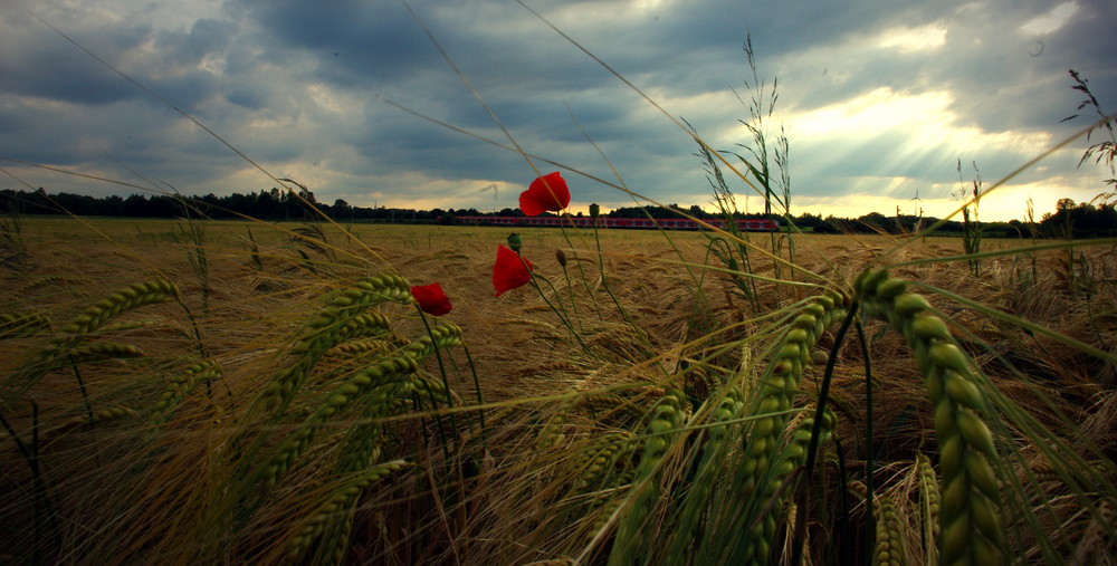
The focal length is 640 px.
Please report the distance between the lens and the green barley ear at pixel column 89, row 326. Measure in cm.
28
